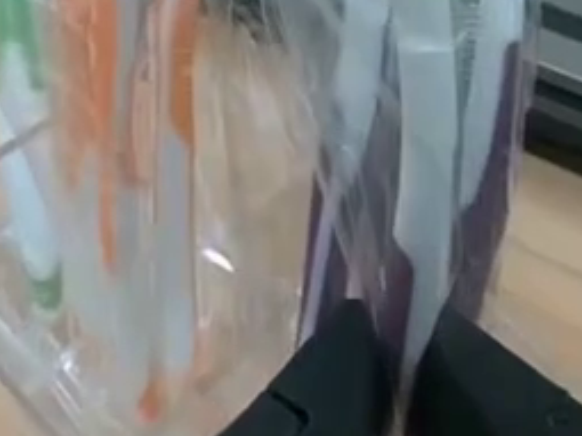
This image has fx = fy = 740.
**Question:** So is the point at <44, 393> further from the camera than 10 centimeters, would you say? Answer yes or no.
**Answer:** yes

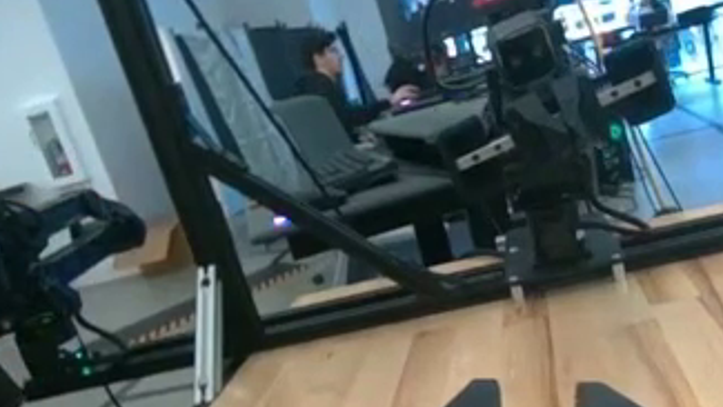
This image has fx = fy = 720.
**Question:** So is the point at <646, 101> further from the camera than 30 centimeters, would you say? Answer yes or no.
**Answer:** yes

